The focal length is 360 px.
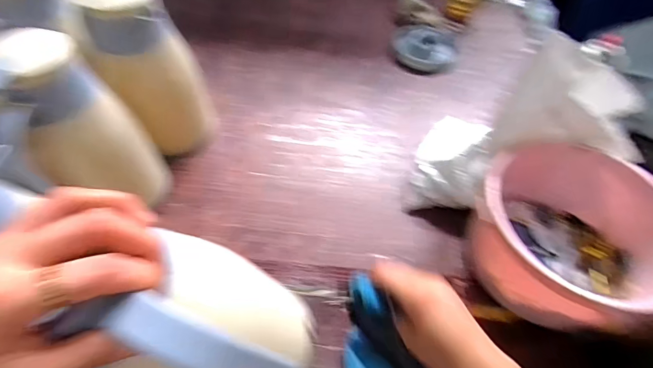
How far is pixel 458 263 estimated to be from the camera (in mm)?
515

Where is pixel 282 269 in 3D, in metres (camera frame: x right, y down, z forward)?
(-0.062, 0.120, 0.506)

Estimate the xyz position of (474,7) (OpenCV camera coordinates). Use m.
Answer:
(0.378, -0.450, 0.915)

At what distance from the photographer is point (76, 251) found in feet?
0.583

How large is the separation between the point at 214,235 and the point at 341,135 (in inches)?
11.17

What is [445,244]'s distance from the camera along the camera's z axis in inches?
20.99

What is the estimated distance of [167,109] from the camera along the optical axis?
55.5 centimetres

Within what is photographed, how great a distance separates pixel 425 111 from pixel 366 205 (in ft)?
0.815

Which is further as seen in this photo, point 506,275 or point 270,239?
point 270,239

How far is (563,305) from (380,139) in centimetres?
36.8

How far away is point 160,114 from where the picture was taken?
55.0cm

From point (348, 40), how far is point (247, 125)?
361mm

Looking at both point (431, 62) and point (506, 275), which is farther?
point (431, 62)

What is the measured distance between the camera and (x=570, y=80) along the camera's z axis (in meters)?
0.429

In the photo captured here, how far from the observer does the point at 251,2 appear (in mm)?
989

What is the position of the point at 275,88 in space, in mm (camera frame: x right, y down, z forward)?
(-104, -194, 729)

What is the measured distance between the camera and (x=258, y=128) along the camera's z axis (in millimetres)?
663

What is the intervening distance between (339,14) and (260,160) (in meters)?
0.524

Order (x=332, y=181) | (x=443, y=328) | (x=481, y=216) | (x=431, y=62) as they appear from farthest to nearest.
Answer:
(x=431, y=62)
(x=332, y=181)
(x=481, y=216)
(x=443, y=328)

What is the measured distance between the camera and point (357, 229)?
21.52 inches

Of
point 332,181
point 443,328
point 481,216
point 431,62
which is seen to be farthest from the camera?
point 431,62

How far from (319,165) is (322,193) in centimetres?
6.0
